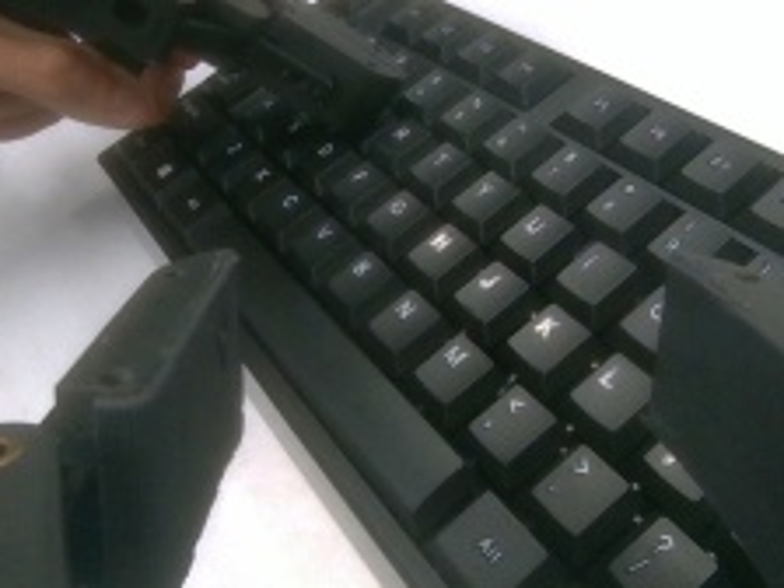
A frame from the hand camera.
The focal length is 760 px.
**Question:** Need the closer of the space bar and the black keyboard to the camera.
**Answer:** the space bar

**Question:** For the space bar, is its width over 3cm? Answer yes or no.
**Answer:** no

